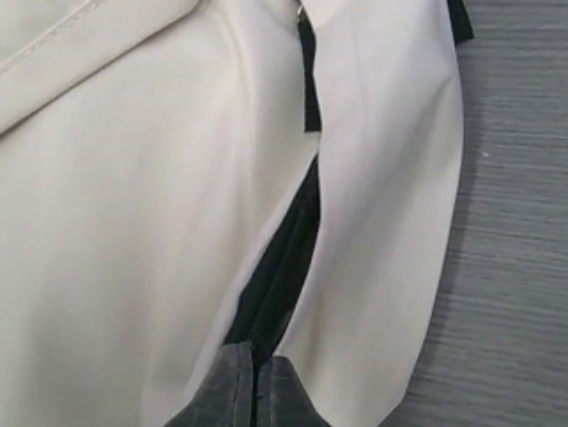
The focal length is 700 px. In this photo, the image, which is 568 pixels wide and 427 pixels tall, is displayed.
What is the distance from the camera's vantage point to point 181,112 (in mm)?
237

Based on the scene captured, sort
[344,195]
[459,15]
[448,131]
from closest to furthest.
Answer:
[344,195] < [448,131] < [459,15]

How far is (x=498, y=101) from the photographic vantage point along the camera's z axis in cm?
26.1

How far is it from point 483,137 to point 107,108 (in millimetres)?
136

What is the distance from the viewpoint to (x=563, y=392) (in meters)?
0.230

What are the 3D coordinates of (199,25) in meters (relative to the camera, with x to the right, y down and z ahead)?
(-0.030, -0.064, 0.247)

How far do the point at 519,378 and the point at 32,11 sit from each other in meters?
0.218

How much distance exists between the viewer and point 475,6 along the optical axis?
273 mm

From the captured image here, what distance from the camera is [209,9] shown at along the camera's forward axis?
0.248 m

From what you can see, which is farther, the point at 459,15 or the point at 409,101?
the point at 459,15

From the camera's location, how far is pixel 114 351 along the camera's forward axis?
0.222 metres

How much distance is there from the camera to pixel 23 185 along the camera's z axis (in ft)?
0.820

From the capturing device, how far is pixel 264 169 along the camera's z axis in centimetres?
21.8

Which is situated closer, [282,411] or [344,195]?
[282,411]

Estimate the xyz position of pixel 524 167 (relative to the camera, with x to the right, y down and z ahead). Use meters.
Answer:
(0.086, -0.016, 0.252)

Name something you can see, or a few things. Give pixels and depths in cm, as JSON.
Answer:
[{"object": "bag", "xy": [52, 197], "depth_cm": 24.4}]

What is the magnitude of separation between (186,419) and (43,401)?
0.140 m

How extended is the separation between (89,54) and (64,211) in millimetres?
59
